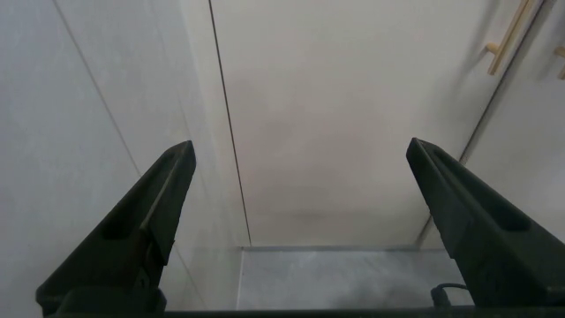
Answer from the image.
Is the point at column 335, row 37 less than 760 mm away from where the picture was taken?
Yes

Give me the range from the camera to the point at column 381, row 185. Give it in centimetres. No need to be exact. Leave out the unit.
62

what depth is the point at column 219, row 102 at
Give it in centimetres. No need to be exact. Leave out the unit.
48

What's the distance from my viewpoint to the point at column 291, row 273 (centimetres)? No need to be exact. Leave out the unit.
73

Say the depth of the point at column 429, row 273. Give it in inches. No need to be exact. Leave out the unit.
29

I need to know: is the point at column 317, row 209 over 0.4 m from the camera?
Yes

